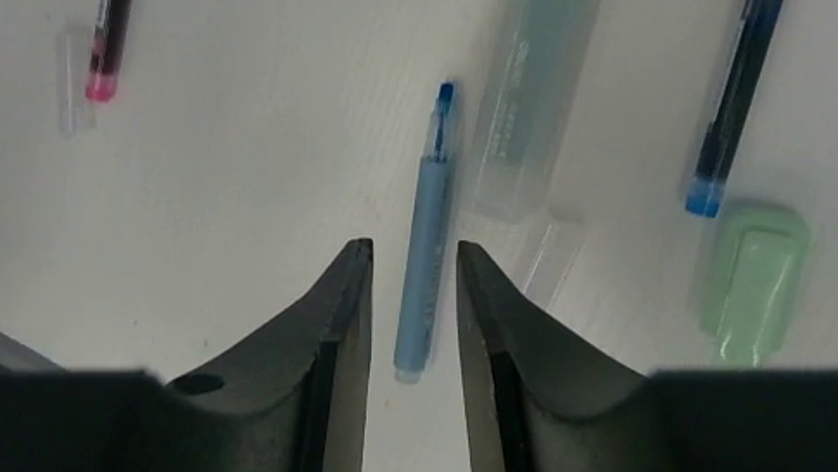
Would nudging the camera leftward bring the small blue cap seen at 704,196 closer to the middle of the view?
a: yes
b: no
b: no
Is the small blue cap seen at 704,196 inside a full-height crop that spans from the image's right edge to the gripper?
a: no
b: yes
b: yes
